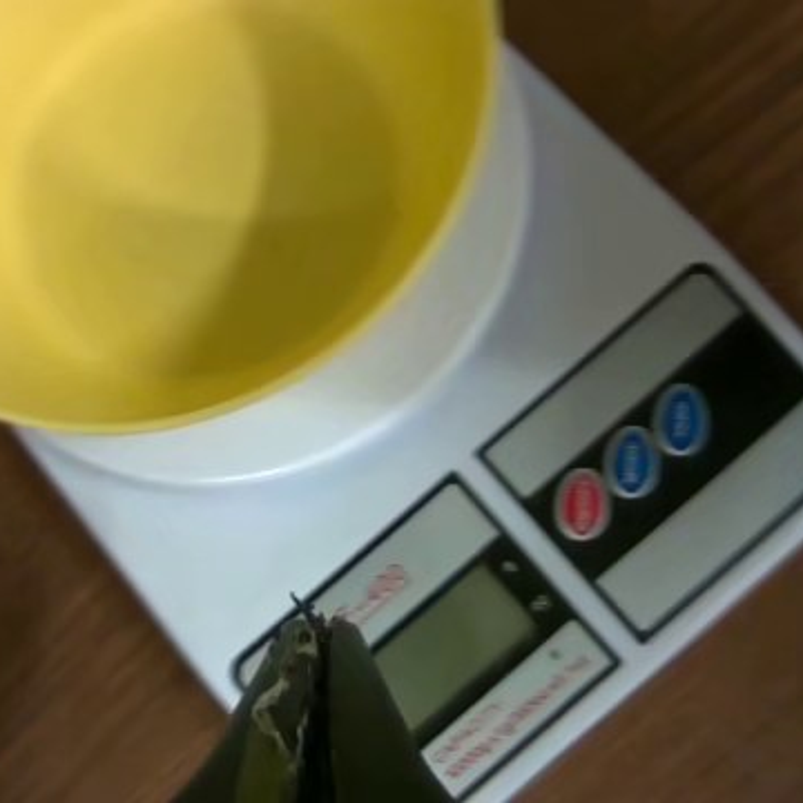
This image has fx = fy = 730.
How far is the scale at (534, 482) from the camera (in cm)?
16.4
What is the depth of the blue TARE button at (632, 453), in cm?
15.9
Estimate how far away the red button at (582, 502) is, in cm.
16.5
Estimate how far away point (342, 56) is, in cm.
15.4
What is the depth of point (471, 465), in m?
0.16
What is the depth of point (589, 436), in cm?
16.0
